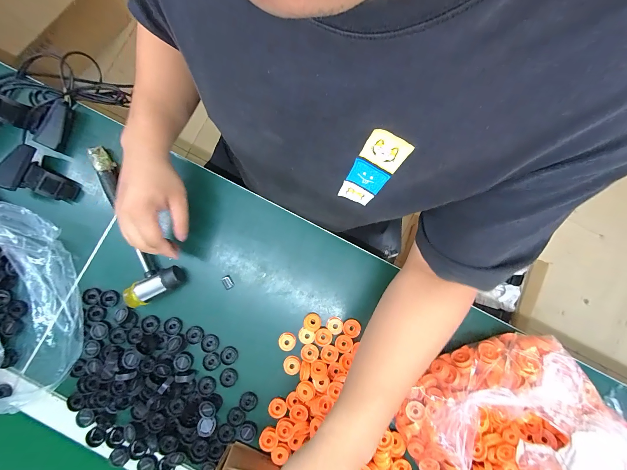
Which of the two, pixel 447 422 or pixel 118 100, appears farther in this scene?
pixel 118 100

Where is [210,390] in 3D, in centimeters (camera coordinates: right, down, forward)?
(-15.0, 22.6, 40.3)

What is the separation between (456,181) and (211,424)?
1.435ft

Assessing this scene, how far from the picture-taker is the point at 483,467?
1.213ft

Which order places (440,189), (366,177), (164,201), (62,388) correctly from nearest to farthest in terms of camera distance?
1. (440,189)
2. (366,177)
3. (164,201)
4. (62,388)

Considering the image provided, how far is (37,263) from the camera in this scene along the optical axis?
1.331 feet

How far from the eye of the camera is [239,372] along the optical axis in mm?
412

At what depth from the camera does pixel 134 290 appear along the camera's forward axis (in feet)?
1.27

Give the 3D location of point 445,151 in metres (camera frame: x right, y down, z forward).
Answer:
(0.099, -0.062, 0.208)

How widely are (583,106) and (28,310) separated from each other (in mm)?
659

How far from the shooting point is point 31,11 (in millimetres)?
911

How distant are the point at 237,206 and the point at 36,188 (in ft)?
0.95

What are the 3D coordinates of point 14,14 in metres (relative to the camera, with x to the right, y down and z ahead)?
(-0.949, -0.699, 0.880)

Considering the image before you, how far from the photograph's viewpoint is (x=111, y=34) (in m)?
1.11

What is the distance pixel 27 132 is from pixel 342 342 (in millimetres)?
556

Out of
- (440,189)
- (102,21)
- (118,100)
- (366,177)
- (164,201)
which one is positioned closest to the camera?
(440,189)

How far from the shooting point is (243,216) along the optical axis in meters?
0.43

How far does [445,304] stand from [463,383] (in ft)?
0.48

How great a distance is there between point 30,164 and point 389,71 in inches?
20.10

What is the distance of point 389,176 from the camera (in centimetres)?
25.5

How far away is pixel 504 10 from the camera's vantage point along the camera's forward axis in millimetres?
143

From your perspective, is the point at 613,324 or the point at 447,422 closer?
the point at 447,422

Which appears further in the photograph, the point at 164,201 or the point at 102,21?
the point at 102,21
